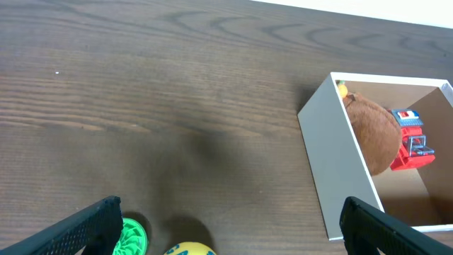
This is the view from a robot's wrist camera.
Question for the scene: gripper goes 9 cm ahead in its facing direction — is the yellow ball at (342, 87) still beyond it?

Yes.

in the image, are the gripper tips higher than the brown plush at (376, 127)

No.

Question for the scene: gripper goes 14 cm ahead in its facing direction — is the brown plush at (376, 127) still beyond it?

Yes.

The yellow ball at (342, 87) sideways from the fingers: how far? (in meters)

Right 0.149 m.

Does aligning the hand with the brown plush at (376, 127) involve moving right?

Yes.

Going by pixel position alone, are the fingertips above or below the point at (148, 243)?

Above.

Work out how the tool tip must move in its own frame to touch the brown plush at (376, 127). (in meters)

Right 0.180 m; down 0.049 m; forward 0.178 m.

